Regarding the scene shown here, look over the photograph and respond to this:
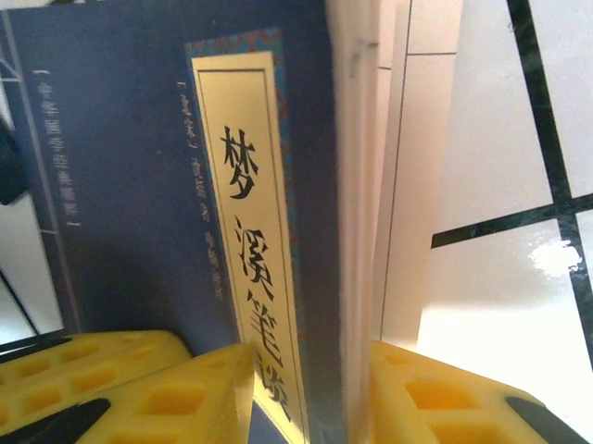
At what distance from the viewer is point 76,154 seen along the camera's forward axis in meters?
0.112

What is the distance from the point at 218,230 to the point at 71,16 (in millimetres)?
71

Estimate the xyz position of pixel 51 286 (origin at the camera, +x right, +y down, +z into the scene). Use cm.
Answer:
(-9.9, 2.4, 14.7)

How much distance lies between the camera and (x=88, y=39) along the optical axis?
3.84 inches

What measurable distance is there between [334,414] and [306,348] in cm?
1.7

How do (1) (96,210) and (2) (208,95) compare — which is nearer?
(2) (208,95)

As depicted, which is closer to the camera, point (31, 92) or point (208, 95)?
point (208, 95)

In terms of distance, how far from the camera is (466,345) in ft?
0.348

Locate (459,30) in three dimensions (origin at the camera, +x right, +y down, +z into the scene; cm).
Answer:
(3.7, -4.4, 8.2)

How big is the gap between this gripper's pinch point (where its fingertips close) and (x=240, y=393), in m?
0.022

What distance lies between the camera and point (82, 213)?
12.0cm

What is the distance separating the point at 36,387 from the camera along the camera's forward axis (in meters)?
0.096

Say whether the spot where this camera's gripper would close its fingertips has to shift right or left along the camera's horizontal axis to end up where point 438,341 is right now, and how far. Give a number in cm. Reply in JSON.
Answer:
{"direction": "right", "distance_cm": 4.0}

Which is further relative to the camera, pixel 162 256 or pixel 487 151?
pixel 162 256

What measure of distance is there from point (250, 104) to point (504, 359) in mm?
99

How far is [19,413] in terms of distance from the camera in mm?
89

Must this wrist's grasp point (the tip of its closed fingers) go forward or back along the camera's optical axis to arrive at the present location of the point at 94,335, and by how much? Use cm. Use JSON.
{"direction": "forward", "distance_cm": 3.0}

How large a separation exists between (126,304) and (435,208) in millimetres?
106

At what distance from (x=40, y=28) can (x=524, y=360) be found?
0.545 feet

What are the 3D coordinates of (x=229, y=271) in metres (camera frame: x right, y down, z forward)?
(-0.017, 0.012, 0.094)

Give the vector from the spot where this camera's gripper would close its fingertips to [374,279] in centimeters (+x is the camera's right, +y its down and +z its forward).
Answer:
(2.1, -1.9, 1.4)

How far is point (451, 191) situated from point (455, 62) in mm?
31

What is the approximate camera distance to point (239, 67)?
0.069 metres

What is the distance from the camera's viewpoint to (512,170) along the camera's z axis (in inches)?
3.47

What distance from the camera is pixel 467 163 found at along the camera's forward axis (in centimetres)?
9.0
